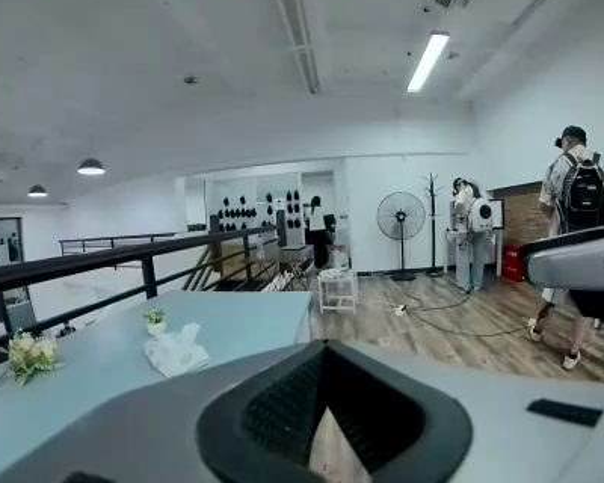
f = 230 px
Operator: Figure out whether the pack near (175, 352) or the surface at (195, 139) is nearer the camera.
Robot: The pack near (175, 352) is closest.
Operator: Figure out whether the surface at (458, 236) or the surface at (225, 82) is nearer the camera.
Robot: The surface at (458, 236) is closest.
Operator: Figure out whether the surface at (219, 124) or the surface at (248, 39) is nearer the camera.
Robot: The surface at (248, 39) is closest.
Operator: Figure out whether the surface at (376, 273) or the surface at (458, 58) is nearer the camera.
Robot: The surface at (458, 58) is closest.
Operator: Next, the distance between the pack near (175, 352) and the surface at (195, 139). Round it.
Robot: I'd say 4.4 m.
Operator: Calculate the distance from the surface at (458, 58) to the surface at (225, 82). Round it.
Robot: Roughly 3.6 m.
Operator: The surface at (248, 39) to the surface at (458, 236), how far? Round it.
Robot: About 3.9 m.
